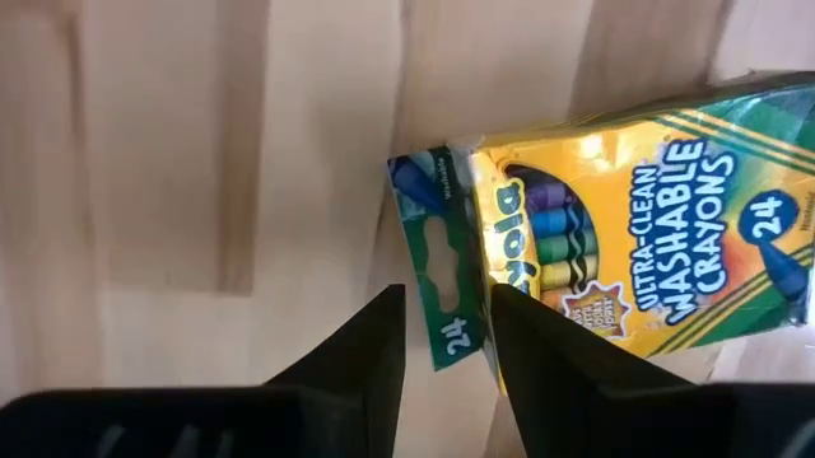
Guess how far the yellow-green crayon box located at (646, 202) is from the lens. Give it in cm. Answer: 11.2
Is the yellow-green crayon box located at (646, 202) left or right of the gripper, and by how much? Give it in cm. Answer: right: 5.3
